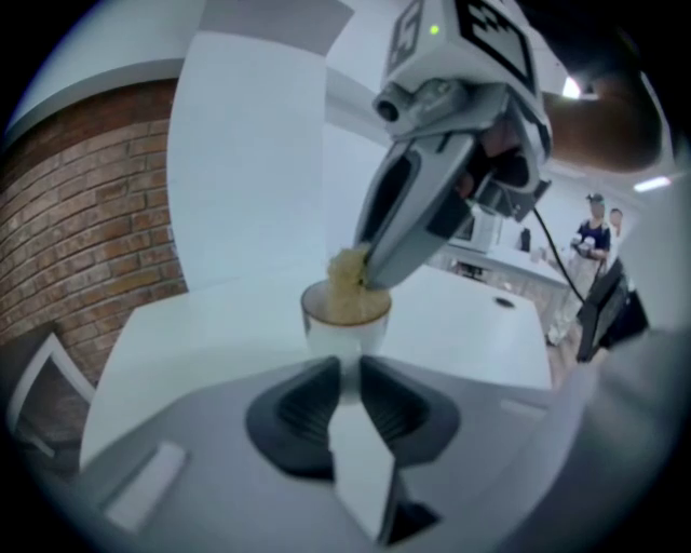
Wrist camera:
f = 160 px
Question: How far does the camera sit from the point at (346, 283) in m? Number only.
Answer: 0.106

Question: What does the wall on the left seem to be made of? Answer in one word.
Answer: Brick

Question: What's the camera's distance to the spot at pixel (234, 161) in m? Number only.
Answer: 0.289

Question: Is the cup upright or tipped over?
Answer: The cup is upright.

Question: How far does the spot at pixel (316, 185) lie from the point of view of this shot in m? Number only.
Answer: 0.442

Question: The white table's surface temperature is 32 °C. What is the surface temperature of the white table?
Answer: 32 °C

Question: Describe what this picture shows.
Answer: A robot gripper holds a clump of pale yellowish material at a small cup near a white table, with a brick wall on the left and people in the background on the right.

